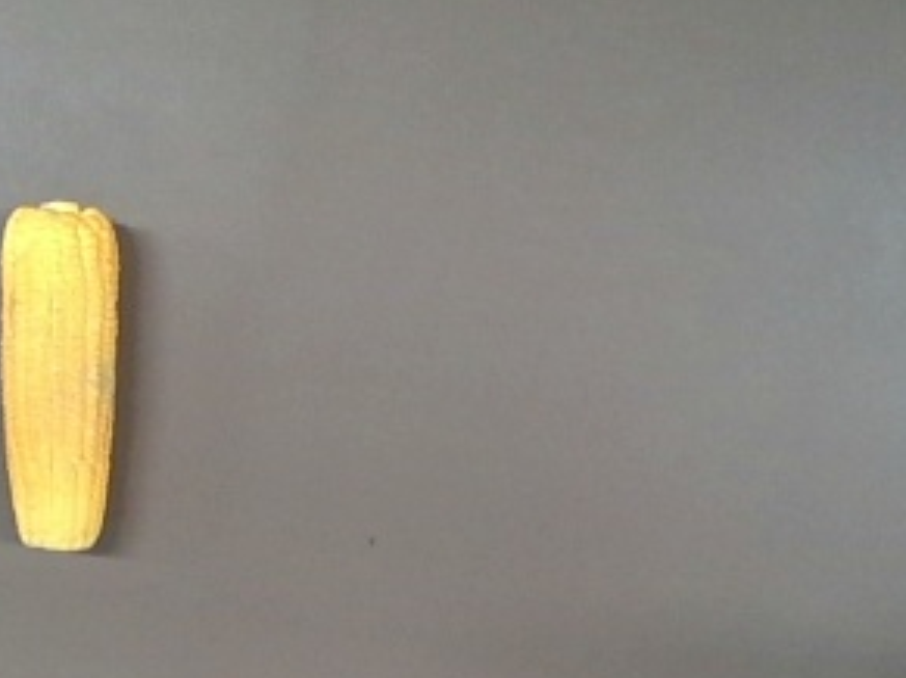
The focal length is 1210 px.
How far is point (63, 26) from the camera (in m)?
0.546
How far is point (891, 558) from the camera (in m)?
0.579
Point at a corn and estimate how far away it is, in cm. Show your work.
Location: (60, 247)
Endpoints: (59, 203), (59, 548)
Size in pixels = 548 - 203 = 345 px
Physical size: about 15.3 cm
Distance from the camera = focal length * physical size / size in pixels = 1210 * 15.3 / 345 = 53.7 cm
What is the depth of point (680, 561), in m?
0.580
